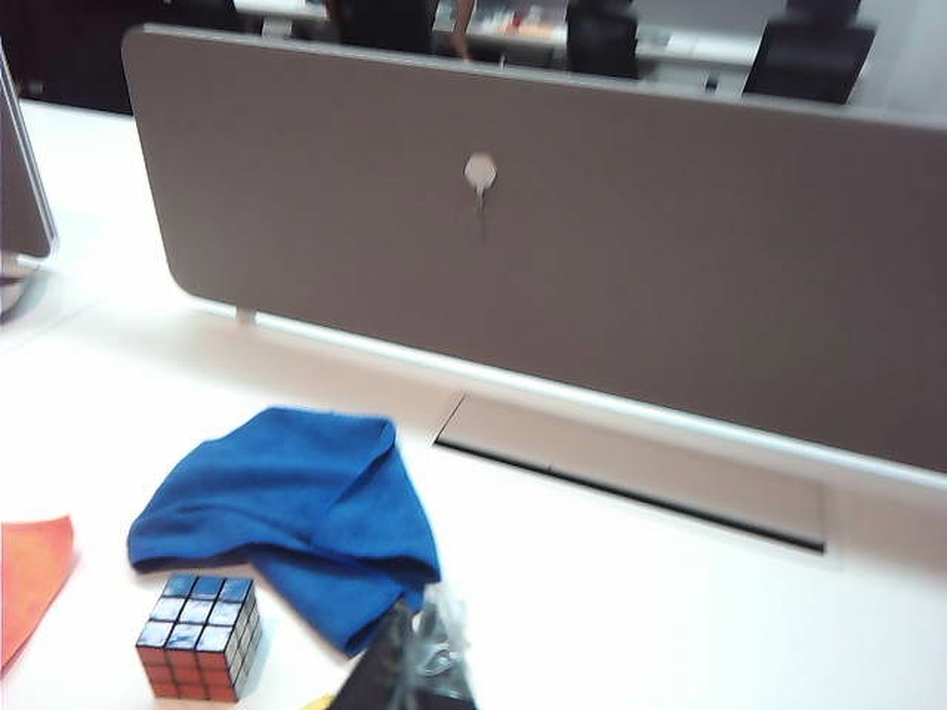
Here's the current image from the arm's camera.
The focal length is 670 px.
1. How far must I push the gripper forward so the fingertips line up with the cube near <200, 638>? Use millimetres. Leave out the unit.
206
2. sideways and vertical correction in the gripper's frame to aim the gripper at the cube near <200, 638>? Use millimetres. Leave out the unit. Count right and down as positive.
-174, 298
